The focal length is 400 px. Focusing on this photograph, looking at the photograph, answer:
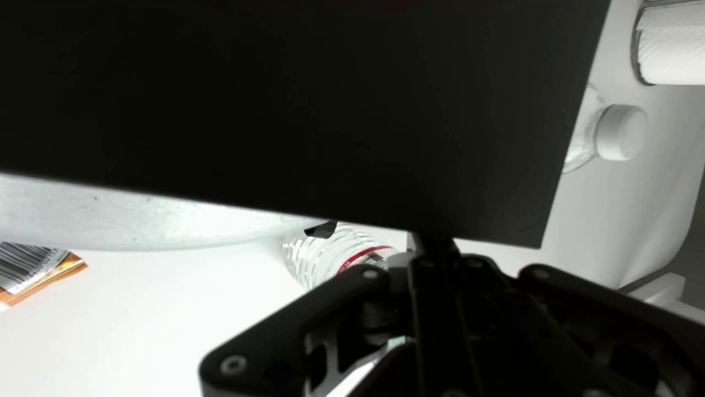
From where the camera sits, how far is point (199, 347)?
0.364m

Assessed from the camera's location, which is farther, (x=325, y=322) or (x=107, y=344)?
(x=107, y=344)

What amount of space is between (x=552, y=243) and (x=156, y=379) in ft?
1.789

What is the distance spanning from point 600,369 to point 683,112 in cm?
82.7

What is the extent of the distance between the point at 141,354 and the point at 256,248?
126mm

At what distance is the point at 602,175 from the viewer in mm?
623

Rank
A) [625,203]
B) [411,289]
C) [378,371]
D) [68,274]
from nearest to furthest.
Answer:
[378,371] < [411,289] < [68,274] < [625,203]

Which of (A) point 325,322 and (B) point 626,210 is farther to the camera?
(B) point 626,210

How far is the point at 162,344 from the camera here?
345 mm

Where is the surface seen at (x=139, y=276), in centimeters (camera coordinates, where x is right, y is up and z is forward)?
(-17.4, -6.1, 32.6)

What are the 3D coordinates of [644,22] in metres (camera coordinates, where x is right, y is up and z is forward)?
(0.402, 0.248, 0.562)

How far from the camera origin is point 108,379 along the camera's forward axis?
333mm

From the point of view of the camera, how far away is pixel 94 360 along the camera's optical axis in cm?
32.0

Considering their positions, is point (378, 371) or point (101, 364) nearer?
point (378, 371)

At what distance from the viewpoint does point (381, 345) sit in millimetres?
123

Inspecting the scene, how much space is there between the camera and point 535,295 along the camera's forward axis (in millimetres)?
116

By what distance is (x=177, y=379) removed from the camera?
365 mm

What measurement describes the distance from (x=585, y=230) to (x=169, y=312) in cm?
60.7

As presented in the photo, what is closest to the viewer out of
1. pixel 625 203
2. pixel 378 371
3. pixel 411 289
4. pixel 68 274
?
pixel 378 371

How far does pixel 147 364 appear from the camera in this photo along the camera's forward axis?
344mm

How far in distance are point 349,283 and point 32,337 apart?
0.304 m

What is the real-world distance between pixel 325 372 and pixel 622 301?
0.080 metres

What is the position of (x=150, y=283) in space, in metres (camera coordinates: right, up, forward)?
(-0.168, -0.067, 0.331)
